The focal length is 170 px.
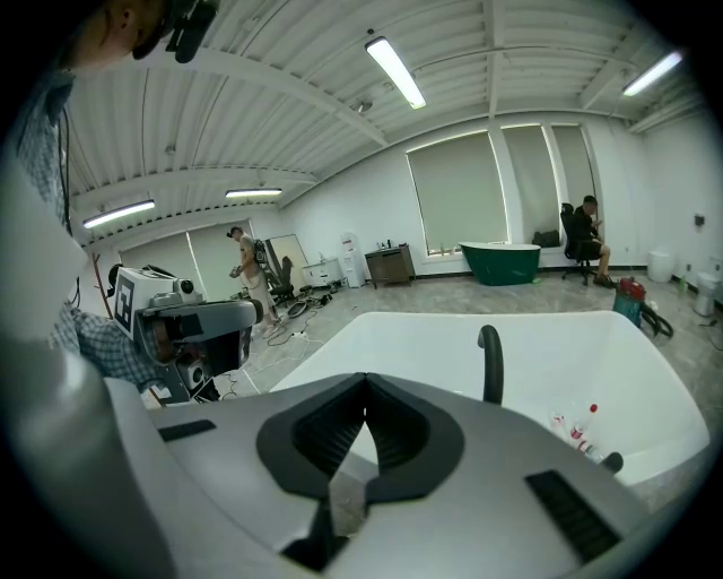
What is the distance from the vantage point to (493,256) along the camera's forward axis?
2218 mm

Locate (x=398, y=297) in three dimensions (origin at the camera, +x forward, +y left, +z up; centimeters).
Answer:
(303.9, -61.5, -15.0)

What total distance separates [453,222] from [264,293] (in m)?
3.866

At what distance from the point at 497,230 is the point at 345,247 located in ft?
11.043

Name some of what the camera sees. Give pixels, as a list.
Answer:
- tub [633, 372]

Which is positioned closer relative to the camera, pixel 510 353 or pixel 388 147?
pixel 510 353

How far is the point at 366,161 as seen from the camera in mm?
3399

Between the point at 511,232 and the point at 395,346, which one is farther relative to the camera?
the point at 511,232

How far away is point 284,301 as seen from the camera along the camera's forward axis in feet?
14.003

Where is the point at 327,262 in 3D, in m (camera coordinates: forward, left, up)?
(4.435, 0.974, 0.705)

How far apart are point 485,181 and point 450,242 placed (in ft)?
4.567

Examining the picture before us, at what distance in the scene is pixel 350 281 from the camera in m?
4.420

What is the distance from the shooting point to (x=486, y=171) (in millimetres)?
2413

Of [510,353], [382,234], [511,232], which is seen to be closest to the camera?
[510,353]

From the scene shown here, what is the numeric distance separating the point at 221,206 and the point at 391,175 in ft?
14.957

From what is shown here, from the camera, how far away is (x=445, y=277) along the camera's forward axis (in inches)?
134.33

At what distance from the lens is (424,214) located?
3.339 meters

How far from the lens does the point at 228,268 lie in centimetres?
406.7
